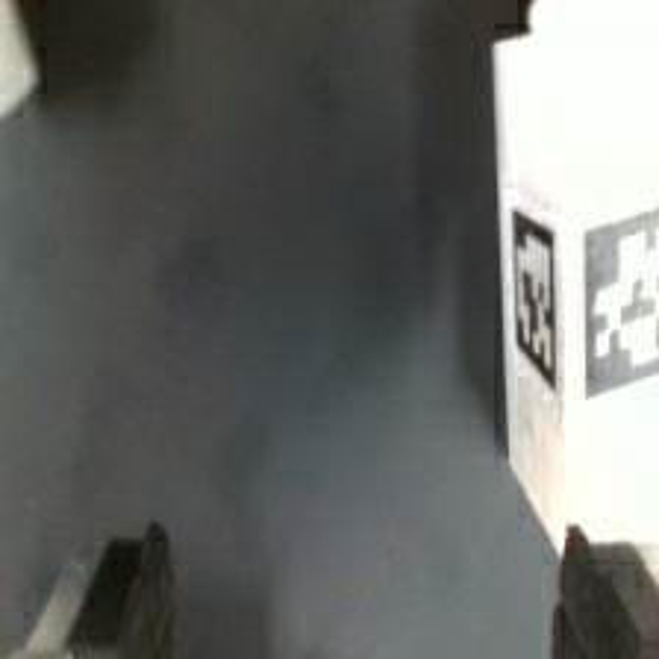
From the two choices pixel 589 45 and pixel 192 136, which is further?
pixel 192 136

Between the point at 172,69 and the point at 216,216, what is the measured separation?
0.85 inches

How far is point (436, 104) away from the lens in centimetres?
11.6

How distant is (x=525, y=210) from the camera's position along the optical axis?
10.8 cm

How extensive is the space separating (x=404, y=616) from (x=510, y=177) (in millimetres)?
75

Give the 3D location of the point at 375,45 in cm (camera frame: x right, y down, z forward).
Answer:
(1.0, -3.8, 11.3)

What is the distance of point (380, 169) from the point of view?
117 mm

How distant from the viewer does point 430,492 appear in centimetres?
13.1

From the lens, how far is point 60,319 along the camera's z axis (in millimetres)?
117

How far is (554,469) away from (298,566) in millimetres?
68

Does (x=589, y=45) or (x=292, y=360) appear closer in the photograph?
(x=589, y=45)

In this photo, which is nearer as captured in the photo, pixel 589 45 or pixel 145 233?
pixel 589 45

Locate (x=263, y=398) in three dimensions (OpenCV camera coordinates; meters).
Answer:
(-0.019, 0.011, 0.124)

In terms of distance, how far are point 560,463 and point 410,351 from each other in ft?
0.128

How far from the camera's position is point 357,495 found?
0.129m

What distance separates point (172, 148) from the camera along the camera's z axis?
113 millimetres

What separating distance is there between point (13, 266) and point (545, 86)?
12.5 cm

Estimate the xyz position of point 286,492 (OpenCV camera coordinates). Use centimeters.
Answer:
(-1.3, 2.6, 12.8)

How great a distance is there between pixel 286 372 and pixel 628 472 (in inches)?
3.15

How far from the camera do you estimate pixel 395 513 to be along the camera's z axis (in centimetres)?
13.1

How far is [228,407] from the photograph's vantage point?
0.404 feet
